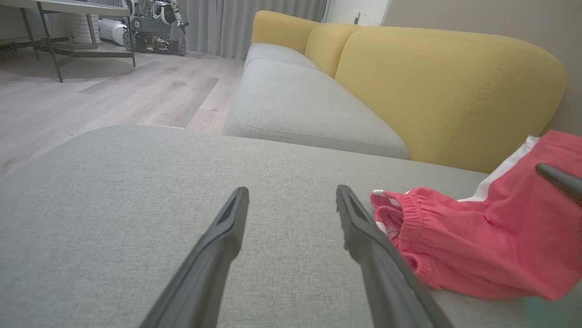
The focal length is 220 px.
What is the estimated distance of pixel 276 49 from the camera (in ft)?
6.78

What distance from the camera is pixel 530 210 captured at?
0.660ft

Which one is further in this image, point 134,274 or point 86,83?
point 86,83

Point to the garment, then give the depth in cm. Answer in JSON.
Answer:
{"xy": [477, 241], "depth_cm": 20.9}

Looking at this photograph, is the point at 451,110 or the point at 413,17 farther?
the point at 413,17

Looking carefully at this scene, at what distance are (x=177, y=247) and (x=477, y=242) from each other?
0.931ft

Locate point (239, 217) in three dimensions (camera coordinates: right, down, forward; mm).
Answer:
(-20, 17, 87)

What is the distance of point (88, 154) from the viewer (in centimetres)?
29.9

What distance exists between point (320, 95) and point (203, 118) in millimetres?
817

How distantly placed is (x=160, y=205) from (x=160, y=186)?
35mm

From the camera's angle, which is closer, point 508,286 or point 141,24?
point 508,286

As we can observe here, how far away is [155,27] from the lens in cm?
255.0

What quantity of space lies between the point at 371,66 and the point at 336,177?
0.93 meters

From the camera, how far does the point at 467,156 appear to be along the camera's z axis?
0.62 metres

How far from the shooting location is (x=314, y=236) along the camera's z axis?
0.786ft

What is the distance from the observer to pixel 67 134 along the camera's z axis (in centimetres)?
93.1

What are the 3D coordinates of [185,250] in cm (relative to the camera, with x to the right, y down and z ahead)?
(-9.6, 6.9, 20.0)

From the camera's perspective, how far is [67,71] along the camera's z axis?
1.55 m
